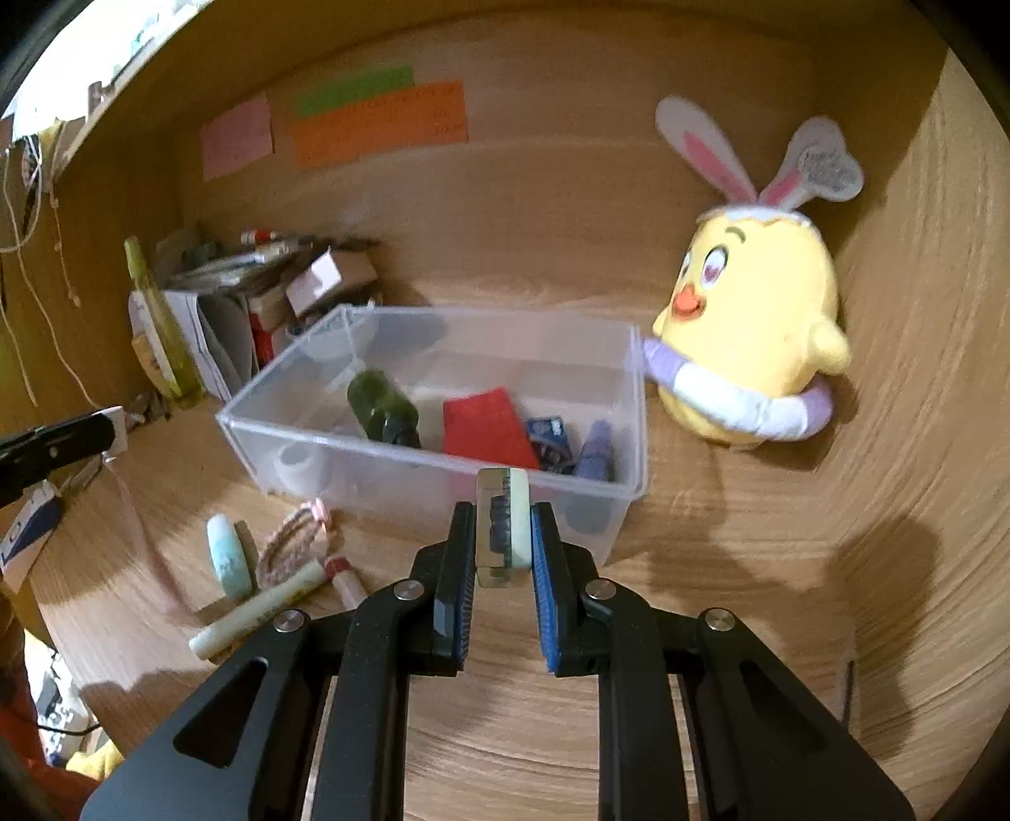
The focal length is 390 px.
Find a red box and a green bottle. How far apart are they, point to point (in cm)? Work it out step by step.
Red box: at (487, 424), depth ≈ 28.7 cm
Green bottle: at (382, 411), depth ≈ 26.2 cm
Difference in the image plane ≈ 7.2 cm
Depth difference = 28.7 − 26.2 = 2.5 cm
Distance = √(difference in the image plane² + depth difference²) = √(7.2² + 2.5²) = 7.6 cm
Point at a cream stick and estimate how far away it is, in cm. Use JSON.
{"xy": [256, 611], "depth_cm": 17.1}
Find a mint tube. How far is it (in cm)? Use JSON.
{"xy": [226, 556], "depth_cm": 19.8}
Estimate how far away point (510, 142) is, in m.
0.283
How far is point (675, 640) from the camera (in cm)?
6.4
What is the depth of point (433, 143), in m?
0.296
